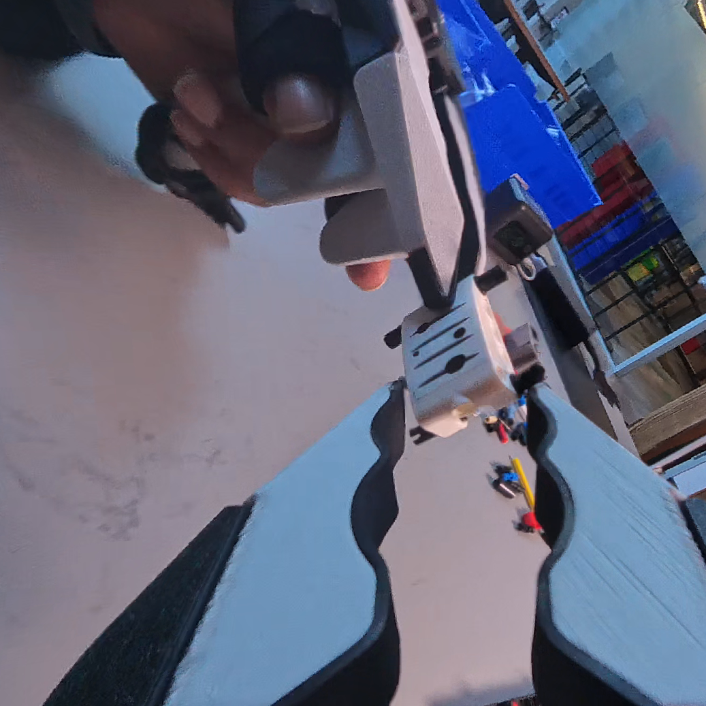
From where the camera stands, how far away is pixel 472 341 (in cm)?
13.5

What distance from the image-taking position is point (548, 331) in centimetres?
60.8

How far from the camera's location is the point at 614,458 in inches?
3.72

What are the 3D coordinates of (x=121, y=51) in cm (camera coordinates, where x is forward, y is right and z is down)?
(24.6, -7.7, -10.4)

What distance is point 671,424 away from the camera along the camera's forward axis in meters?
2.363

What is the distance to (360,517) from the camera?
0.298 feet

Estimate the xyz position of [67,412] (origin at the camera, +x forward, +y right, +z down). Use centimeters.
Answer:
(18.0, -7.9, 2.1)

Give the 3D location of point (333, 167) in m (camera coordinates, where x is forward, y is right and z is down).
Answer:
(0.171, -0.002, -0.049)

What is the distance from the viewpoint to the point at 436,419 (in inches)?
5.22

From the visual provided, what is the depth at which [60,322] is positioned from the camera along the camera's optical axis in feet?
0.649

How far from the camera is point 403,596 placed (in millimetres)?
220

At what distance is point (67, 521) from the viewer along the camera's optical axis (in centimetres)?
16.0
